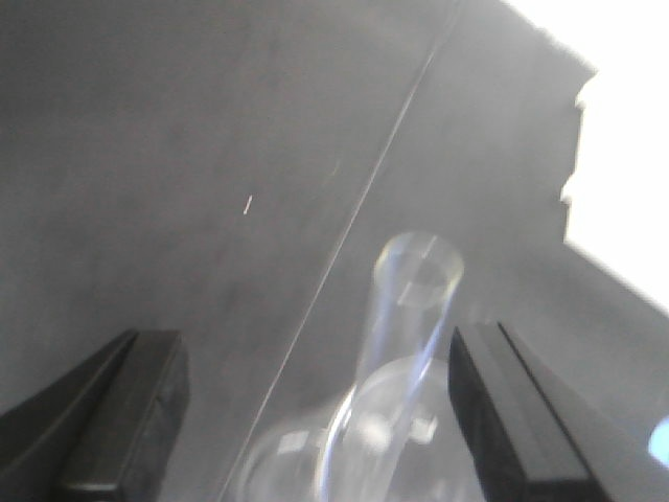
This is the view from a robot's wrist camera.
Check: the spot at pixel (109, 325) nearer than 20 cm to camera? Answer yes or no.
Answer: No
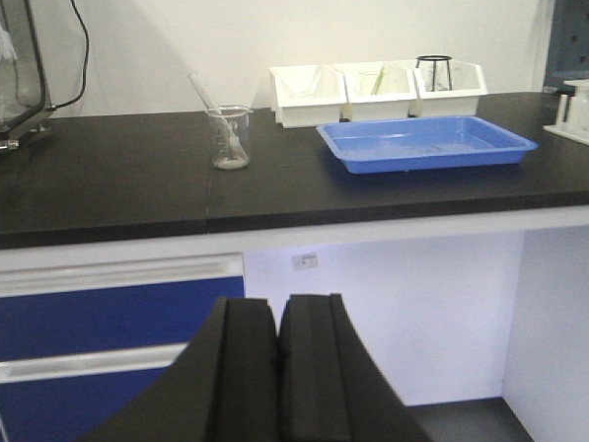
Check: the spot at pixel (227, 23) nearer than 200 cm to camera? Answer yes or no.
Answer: Yes
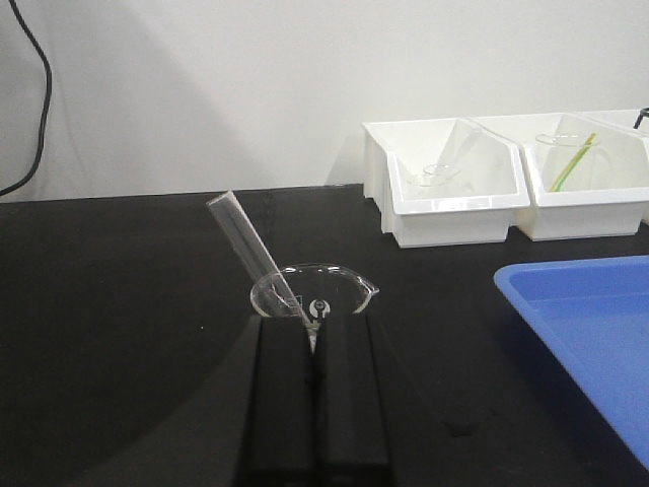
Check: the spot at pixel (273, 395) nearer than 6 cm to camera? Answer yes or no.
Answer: No
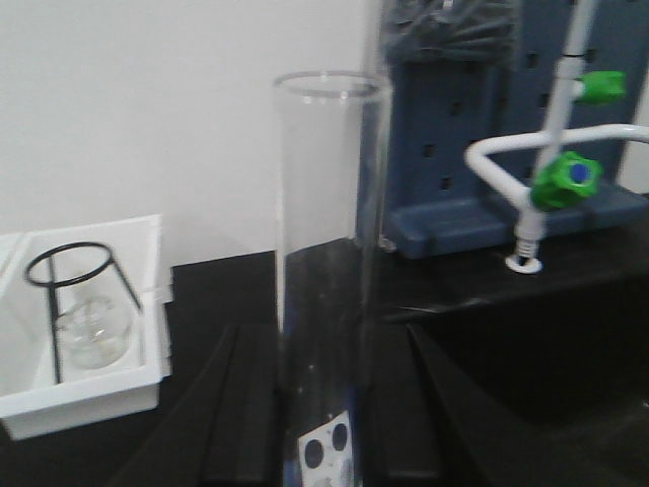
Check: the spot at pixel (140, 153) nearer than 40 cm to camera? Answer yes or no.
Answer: No
